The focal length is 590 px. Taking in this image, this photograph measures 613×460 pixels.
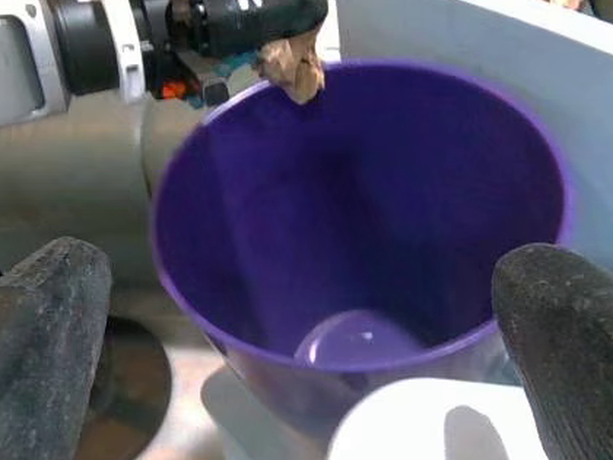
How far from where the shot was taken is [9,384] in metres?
0.062

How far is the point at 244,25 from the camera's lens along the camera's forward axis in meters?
0.288

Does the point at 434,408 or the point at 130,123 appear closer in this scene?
the point at 434,408

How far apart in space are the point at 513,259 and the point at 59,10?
230 mm

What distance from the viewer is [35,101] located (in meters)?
0.258

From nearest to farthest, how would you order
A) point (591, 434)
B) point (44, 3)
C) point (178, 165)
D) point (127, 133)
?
1. point (591, 434)
2. point (44, 3)
3. point (178, 165)
4. point (127, 133)

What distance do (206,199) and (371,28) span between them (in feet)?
0.690

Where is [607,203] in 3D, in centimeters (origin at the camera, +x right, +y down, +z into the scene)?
(21.2, -1.9, 43.1)

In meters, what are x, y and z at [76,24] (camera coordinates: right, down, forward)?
(-0.101, -0.090, 0.254)

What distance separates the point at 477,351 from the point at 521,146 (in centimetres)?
16.9

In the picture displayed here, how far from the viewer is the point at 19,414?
0.212 ft

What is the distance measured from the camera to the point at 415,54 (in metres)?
0.502

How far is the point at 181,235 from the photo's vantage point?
1.475 ft

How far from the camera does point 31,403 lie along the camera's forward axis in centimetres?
6.7

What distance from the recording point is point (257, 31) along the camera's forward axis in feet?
0.972

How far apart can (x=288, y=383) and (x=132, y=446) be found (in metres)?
0.640

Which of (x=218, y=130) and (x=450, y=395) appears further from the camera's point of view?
(x=218, y=130)

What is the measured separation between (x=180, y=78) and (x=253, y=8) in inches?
1.94

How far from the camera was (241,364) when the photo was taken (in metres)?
0.360

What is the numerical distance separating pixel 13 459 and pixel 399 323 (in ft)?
2.037

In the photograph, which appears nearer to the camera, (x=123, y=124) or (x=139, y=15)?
(x=139, y=15)

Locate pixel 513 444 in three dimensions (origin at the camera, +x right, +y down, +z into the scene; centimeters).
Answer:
(4.0, 4.2, 11.8)

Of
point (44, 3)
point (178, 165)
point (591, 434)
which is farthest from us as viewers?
point (178, 165)
